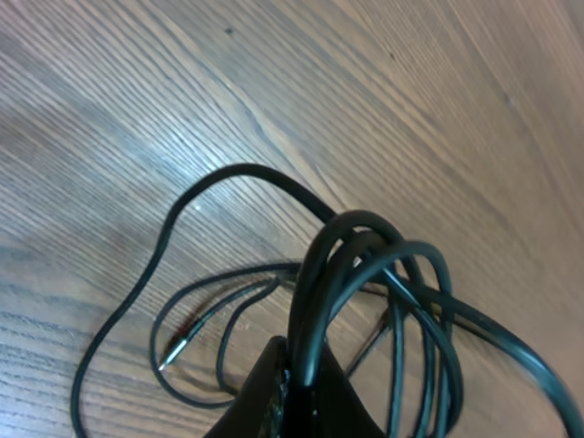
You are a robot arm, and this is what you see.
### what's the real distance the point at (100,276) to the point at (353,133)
approx. 21.8cm

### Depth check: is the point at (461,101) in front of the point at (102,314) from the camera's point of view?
no

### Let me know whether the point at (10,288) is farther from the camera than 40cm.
no

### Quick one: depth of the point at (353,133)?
approx. 33.1cm

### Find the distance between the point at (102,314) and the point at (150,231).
approx. 5.9cm

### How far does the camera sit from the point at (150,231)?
approx. 26.2cm

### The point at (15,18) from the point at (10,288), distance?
approx. 15.0cm

